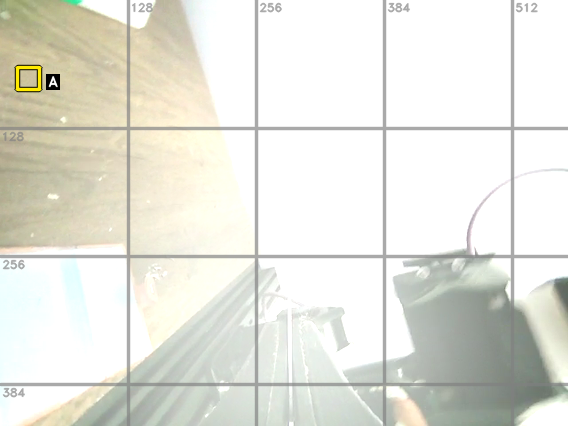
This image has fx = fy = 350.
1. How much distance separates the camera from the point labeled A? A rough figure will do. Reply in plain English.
Relative to the camera, the point labeled A sits at a depth of 28 cm.
